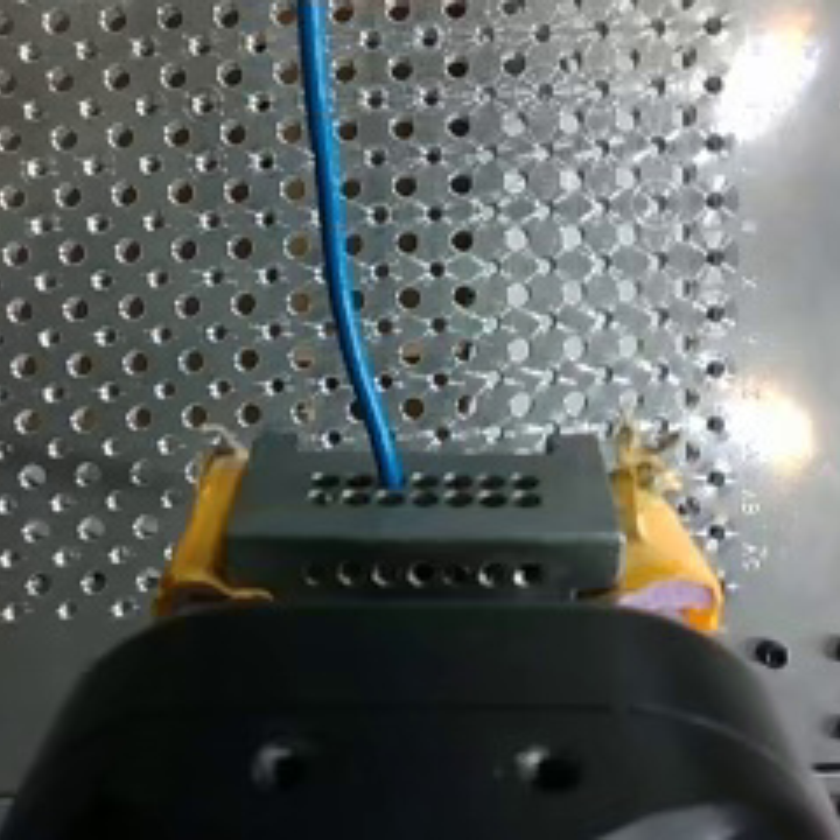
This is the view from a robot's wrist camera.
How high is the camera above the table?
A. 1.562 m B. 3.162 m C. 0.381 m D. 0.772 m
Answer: C.
